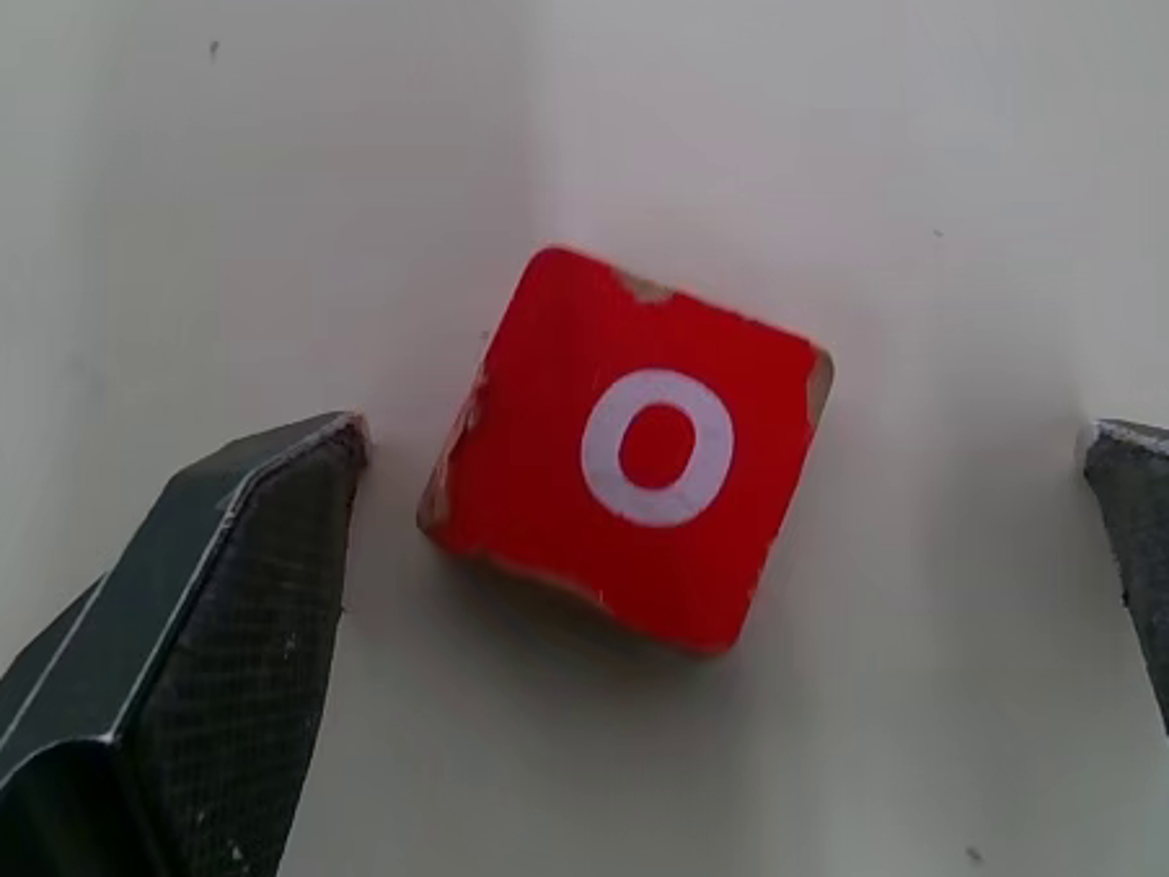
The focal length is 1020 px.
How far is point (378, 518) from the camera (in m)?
0.10
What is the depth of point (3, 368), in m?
0.10
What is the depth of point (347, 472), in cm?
9.4
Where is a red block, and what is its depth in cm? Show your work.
Position in the image: (622, 459)
Opposite edges: (474, 390), (783, 509)
Span in pixels = sqrt((783 - 474)^2 + (509 - 390)^2) = 331 px
Physical span: about 2.9 cm
Depth = focal length * physical span / span in pixels = 1020 * 2.9 / 331 = 8.9 cm
